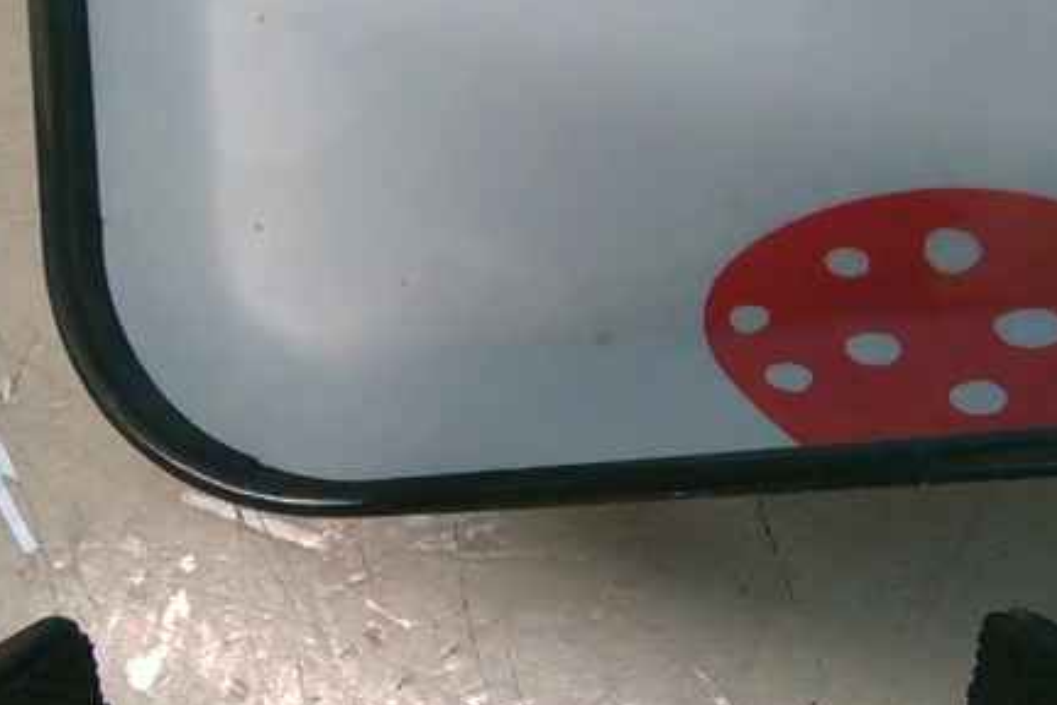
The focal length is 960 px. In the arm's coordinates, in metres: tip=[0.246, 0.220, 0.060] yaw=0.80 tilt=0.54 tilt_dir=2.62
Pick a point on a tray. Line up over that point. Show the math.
Tray: pixel (544, 130)
Going straight down, the gripper lands at: (587, 560)
Error right in the image ≈ -0.005 m
Error up in the image ≈ 0.066 m
Image right, in the arm's axes = (cos(yaw), sin(yaw)) = (cos(0.80), sin(0.80)) = (0.697, 0.717)
Image up, in the arm's axes = (-sin(yaw), cos(yaw)) = (-0.717, 0.697)
Move = error right × image right + error up × image up = -0.005 × (0.697, 0.717) + 0.066 × (-0.717, 0.697) = (-0.051, 0.042) m
Target = tip + move = (0.246, 0.220) + (-0.051, 0.042) = (0.195, 0.262) m
Length of the move = √((-0.051)² + 0.042²) = 0.066 m
Already lined up (within 0.02 m)? 0.066 ≥ 0.02, so no
